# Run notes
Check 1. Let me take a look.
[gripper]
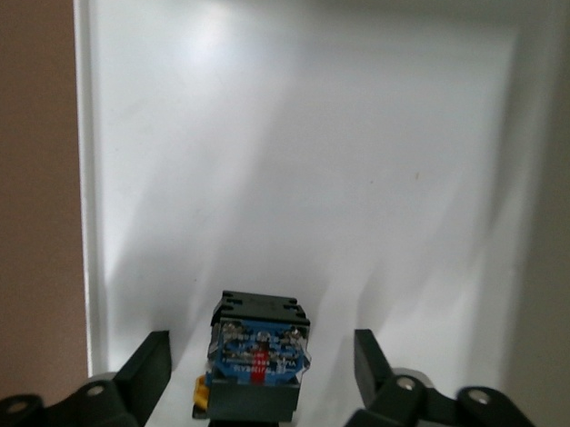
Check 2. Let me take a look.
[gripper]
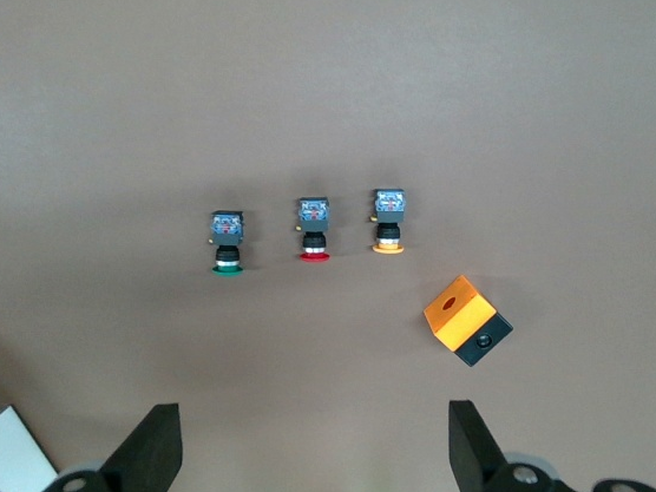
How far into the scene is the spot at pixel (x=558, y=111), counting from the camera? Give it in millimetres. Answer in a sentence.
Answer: Seen from the camera, the spot at pixel (x=558, y=111) lies at a depth of 539 millimeters.
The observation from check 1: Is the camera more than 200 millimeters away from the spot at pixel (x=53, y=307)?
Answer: no
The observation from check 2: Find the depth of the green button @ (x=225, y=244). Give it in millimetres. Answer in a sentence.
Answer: Seen from the camera, the green button @ (x=225, y=244) lies at a depth of 562 millimeters.
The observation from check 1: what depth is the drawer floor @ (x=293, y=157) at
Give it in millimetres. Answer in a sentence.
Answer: The scene depth at the drawer floor @ (x=293, y=157) is 146 millimeters.
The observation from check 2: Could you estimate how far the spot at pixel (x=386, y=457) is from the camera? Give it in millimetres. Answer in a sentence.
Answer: The distance from the camera to the spot at pixel (x=386, y=457) comes out to 670 millimeters.
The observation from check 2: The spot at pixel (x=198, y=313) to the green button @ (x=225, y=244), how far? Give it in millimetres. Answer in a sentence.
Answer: In the real scene, the spot at pixel (x=198, y=313) and the green button @ (x=225, y=244) are separated by 116 millimeters, point to point.
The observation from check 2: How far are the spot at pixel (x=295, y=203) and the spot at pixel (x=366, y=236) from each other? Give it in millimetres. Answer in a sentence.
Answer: As the crow flies, the spot at pixel (x=295, y=203) to the spot at pixel (x=366, y=236) is 99 millimeters.
